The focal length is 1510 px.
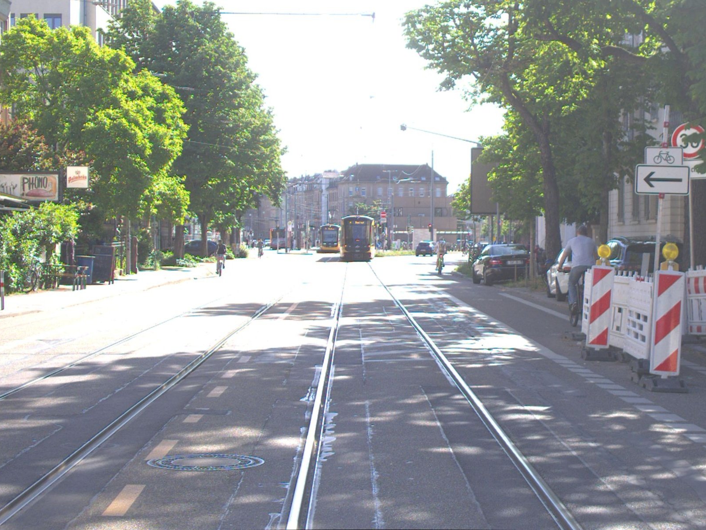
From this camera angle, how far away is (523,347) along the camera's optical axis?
69.3 ft

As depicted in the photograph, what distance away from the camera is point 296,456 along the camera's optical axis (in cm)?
1059

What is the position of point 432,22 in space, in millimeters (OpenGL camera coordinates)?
(2284, 6884, -43202)

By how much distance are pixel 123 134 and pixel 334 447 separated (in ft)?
157

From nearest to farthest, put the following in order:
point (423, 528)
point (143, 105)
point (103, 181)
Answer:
1. point (423, 528)
2. point (103, 181)
3. point (143, 105)

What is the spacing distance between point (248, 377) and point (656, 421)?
16.7 feet

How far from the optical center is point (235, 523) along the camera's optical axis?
8133mm

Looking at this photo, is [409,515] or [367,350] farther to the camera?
[367,350]

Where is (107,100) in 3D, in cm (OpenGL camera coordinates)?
(-1006, 668, -6217)

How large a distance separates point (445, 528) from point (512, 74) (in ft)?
114

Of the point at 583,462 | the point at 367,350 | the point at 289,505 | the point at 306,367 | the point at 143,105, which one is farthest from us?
the point at 143,105

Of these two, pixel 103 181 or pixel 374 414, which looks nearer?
pixel 374 414

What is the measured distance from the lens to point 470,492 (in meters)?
9.17

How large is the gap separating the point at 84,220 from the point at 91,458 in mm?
38988

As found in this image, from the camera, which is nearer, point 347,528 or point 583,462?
point 347,528

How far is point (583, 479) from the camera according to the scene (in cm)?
979

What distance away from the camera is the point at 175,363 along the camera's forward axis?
18048 mm

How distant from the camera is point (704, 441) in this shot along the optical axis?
37.7 feet

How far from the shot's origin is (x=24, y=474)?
9907 millimetres

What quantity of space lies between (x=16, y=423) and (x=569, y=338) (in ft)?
42.3

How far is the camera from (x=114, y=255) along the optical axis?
5501cm

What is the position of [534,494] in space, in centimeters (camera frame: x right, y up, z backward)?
(109, -137, -910)

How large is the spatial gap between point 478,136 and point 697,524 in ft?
183
